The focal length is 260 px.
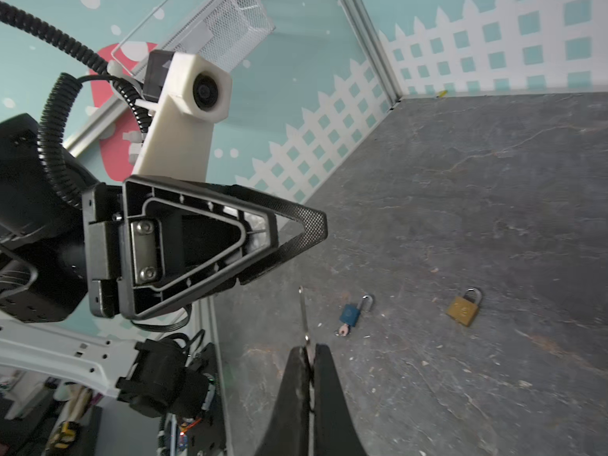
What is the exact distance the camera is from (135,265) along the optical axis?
129 millimetres

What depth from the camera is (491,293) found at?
297 millimetres

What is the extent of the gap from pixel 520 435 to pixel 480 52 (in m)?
0.57

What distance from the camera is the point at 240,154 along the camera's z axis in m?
0.66

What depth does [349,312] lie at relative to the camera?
39.1 centimetres

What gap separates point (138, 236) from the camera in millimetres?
130

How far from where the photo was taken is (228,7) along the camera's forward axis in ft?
1.41

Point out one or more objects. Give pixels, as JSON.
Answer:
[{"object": "key", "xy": [303, 312]}]

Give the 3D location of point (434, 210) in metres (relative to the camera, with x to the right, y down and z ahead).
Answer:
(0.208, -0.027, 0.413)

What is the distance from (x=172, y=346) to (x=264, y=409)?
173 millimetres

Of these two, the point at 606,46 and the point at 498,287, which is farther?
the point at 606,46

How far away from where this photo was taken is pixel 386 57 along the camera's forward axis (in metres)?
0.68

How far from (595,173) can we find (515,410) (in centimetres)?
27.0

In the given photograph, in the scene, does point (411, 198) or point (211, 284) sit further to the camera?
point (411, 198)

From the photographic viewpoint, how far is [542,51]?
40.7 centimetres

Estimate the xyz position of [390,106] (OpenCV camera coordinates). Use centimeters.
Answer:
(26.0, -34.4, 77.1)

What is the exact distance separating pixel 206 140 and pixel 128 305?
10.5 cm

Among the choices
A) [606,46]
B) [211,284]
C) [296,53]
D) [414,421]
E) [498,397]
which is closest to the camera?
[211,284]
